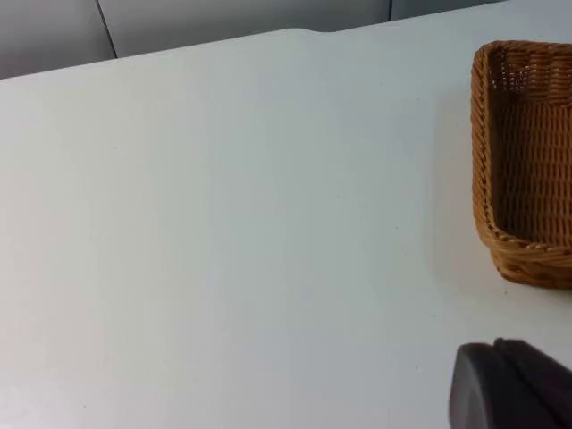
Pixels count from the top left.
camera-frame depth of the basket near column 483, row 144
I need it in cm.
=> Close to 49.3 cm.
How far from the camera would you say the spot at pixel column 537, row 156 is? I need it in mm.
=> 548 mm, roughly.
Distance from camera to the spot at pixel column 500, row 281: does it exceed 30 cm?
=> Yes
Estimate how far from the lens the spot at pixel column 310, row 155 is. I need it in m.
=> The depth is 0.582 m.
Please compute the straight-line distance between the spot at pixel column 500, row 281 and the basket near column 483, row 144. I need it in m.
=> Looks like 0.124 m.
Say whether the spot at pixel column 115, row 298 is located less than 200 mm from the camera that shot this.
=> No
